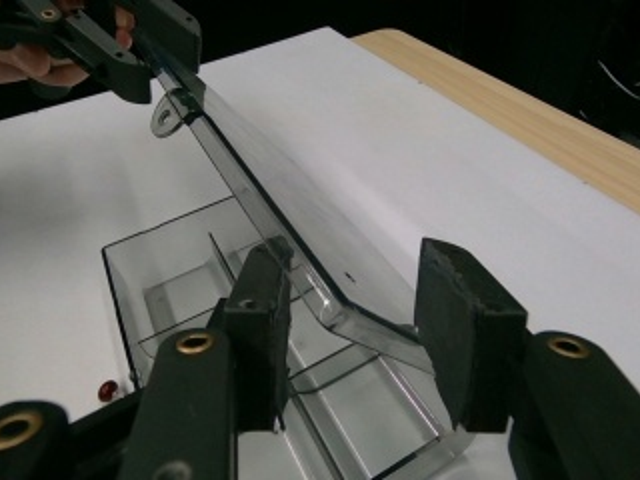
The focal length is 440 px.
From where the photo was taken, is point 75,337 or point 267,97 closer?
point 75,337

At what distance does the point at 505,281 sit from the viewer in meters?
0.262

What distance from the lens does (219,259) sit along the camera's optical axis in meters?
0.290

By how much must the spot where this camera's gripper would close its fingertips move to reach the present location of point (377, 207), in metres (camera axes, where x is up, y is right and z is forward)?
(0.031, 0.035, 0.207)

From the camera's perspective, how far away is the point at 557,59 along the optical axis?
3.924 ft

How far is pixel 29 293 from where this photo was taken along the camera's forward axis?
0.292 m

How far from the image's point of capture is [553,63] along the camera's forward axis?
1209 millimetres

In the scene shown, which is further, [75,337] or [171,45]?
[75,337]

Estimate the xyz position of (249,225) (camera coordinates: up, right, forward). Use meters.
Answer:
(0.010, -0.047, 0.288)

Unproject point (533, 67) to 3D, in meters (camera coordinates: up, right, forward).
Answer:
(0.499, 0.614, 1.259)

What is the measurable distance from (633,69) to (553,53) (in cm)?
30.8

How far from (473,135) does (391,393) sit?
0.811 ft

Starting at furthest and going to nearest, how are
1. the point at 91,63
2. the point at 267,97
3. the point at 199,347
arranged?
the point at 267,97 → the point at 91,63 → the point at 199,347

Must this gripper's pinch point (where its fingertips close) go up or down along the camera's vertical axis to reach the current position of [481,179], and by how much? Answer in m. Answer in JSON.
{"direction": "up", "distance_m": 0.053}

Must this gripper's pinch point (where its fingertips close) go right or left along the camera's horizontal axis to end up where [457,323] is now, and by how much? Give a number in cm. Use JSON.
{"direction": "right", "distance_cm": 1.7}

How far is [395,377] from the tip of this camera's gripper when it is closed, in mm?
131

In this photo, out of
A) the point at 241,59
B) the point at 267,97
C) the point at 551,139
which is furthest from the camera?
the point at 241,59

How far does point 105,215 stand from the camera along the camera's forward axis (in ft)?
1.131

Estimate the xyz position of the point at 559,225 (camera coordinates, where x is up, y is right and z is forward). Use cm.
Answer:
(1.0, 15.8, 29.0)

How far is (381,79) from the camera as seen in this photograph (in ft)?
1.518

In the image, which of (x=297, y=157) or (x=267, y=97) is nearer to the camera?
(x=297, y=157)

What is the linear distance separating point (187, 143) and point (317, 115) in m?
0.127

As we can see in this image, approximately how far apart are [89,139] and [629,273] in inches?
18.41

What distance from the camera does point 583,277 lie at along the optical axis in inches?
10.20

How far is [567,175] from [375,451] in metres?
0.249

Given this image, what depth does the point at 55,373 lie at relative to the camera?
24.5 centimetres

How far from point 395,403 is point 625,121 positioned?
155.0 centimetres
